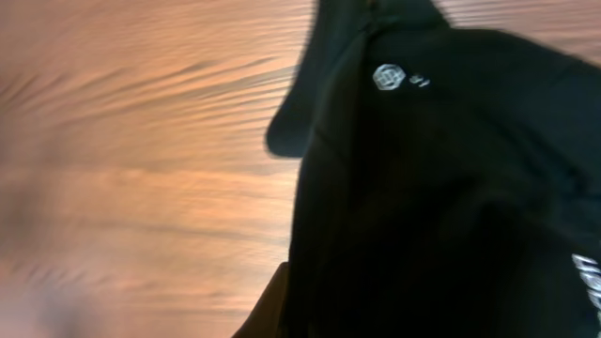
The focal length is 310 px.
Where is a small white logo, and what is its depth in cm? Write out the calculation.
Pixel: (389, 75)
Endpoints: (373, 76), (405, 76)
Size in the image = 405 - 373 = 32 px
True size: about 2.8 cm
Distance = focal length * true size / size in the image = 310 * 2.8 / 32 = 27.1 cm
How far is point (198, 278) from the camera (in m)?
0.397
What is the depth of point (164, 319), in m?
0.433
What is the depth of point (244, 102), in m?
0.317
